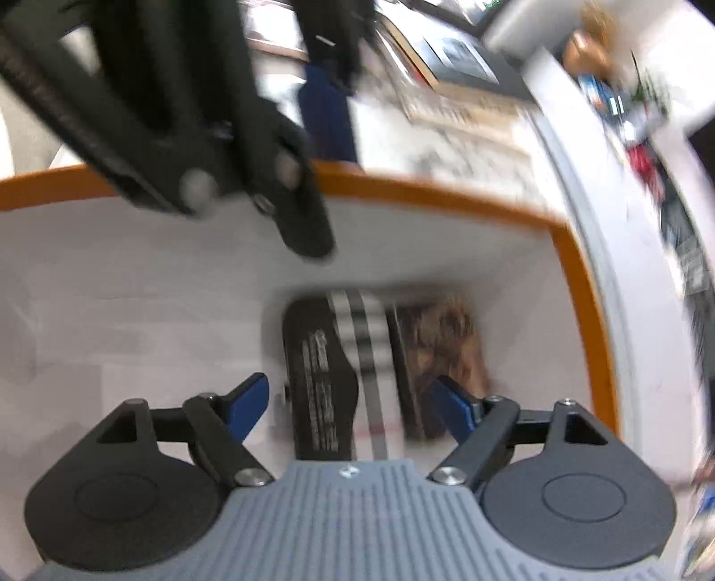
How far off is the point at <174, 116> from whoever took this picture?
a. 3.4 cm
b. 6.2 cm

b.

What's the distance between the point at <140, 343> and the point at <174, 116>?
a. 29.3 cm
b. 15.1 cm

b.

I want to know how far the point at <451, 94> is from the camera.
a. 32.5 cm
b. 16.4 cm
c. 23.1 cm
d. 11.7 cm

a.

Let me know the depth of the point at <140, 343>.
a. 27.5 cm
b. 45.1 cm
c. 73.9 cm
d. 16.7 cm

d.

